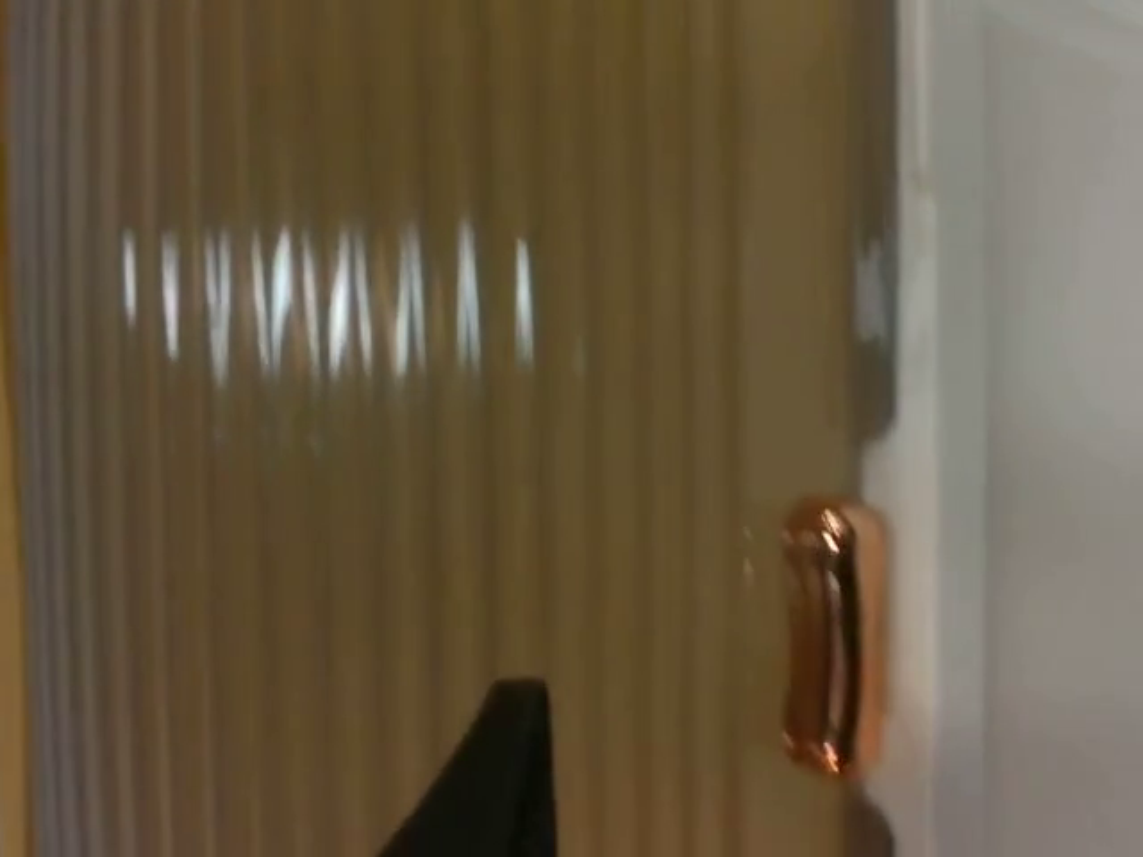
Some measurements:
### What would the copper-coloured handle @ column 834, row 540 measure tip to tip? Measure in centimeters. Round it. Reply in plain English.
Taking its longest dimension, the copper-coloured handle @ column 834, row 540 measures about 5 centimeters.

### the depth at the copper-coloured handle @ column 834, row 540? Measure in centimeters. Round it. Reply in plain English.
Relative to the camera, the copper-coloured handle @ column 834, row 540 sits at a depth of 19 centimeters.

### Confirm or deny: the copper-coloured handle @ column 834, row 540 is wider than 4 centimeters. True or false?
false

